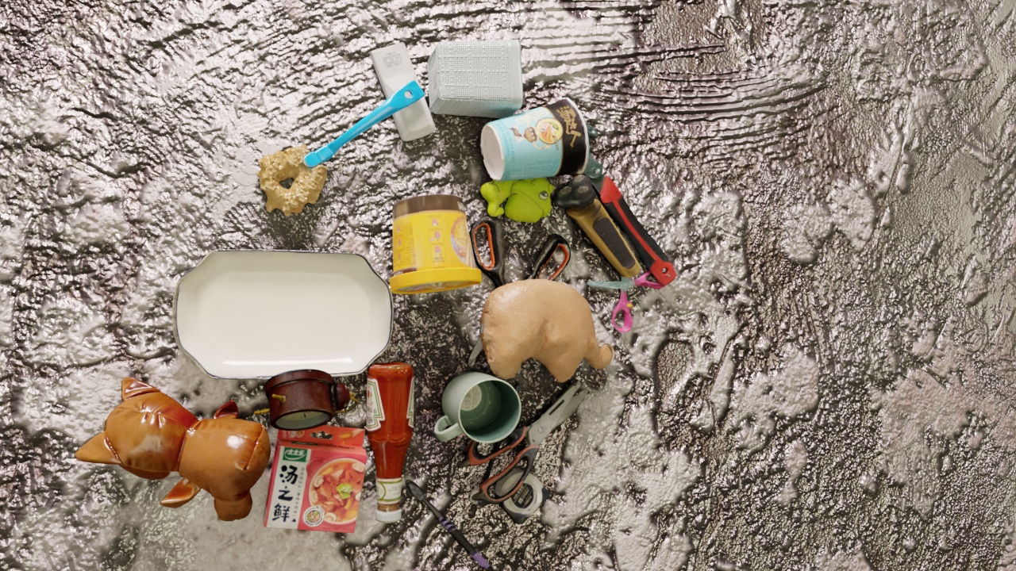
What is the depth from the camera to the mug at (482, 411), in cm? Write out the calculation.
Opposite edges: (441, 405), (521, 405)
Real span parallel to the image plane ≈ 10.5 cm
Apparent span = 521 − 441 = 80 px
Focal length ≈ 730 px
Distance from the camera = focal length × real span / apparent span = 730 × 10.5 / 80 = 95.8 cm
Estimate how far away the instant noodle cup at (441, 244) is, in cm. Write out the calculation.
Opposite edges: (435, 194), (435, 292)
Real span parallel to the image plane ≈ 12.7 cm
Apparent span = 292 − 194 = 98 px
Distance from the camera = focal length × real span / apparent span = 730 × 12.7 / 98 = 94.6 cm
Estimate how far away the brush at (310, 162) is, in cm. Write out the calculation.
Opposite edges: (259, 182), (423, 97)
Real span parallel to the image plane ≈ 23.7 cm
Apparent span = √((423 − 259)² + (182 − 97)²) = 185 px
Distance from the camera = focal length × real span / apparent span = 730 × 23.7 / 185 = 93.5 cm
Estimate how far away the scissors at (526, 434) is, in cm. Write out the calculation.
Opposite edges: (465, 461), (587, 392)
Real span parallel to the image plane ≈ 19.5 cm
Apparent span = √((587 − 465)² + (461 − 392)²) = 140 px
Distance from the camera = focal length × real span / apparent span = 730 × 19.5 / 140 = 101.7 cm
